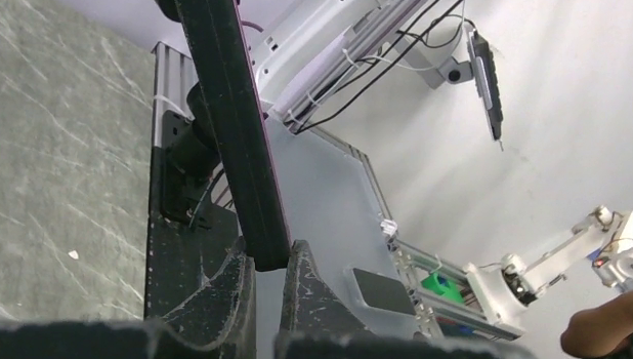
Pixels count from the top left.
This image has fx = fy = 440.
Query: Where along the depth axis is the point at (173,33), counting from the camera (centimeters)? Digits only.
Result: 76.0
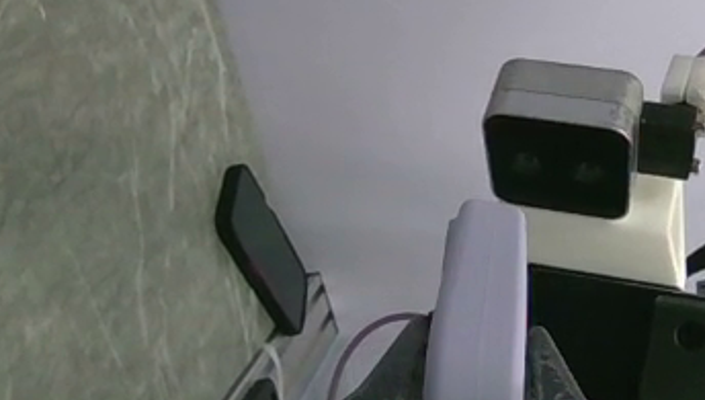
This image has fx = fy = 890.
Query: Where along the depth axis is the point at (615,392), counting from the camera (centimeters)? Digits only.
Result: 23.4
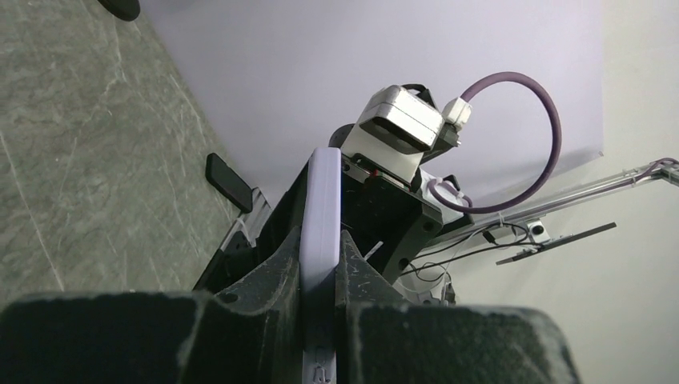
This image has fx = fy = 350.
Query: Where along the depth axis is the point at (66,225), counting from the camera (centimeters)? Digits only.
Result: 38.3
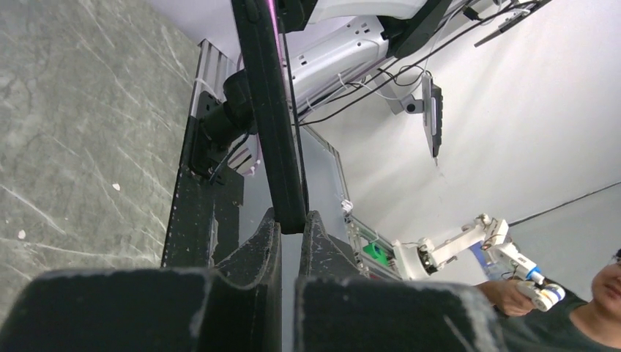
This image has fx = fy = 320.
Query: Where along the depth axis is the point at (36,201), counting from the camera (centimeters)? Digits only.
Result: 29.9
